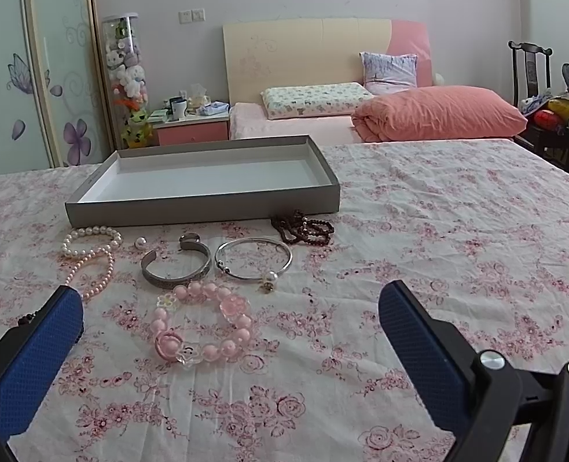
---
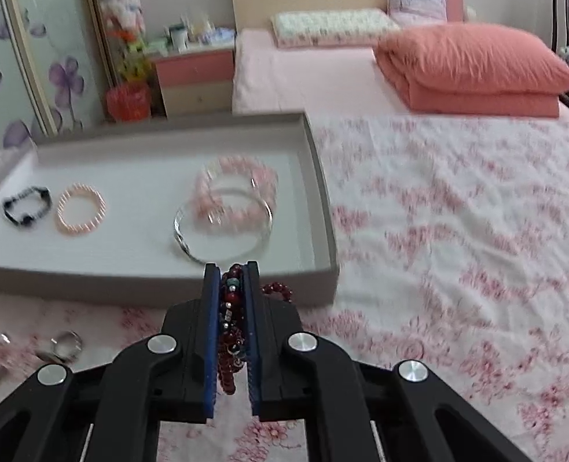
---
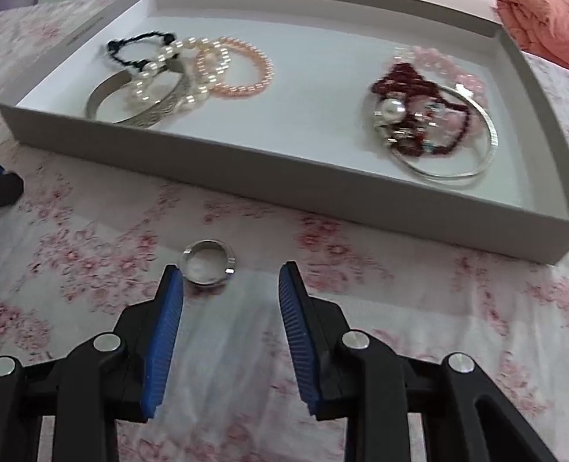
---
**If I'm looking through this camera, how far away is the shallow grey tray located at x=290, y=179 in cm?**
14.0 centimeters

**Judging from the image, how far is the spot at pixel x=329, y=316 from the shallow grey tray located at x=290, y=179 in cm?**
6.2 centimeters

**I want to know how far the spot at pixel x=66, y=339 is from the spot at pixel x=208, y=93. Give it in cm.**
15.8 centimeters

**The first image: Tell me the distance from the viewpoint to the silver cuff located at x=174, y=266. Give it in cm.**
32.9 centimeters

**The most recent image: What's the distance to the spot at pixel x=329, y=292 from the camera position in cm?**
13.9 centimeters

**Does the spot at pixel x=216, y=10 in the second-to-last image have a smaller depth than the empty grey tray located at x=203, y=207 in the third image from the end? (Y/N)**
N

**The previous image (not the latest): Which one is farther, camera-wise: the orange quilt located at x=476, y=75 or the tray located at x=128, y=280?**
The orange quilt

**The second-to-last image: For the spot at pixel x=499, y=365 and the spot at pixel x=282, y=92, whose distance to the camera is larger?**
The spot at pixel x=282, y=92

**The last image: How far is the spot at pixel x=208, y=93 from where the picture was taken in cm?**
20.2 centimeters

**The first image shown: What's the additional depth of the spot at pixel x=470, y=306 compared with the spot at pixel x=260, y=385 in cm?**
4.7 centimeters

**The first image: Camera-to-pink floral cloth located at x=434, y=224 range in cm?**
37.6 centimeters

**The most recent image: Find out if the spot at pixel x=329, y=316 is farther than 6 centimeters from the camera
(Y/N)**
Y

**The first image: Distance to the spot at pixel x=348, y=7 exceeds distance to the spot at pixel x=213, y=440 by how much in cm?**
192.8 centimeters

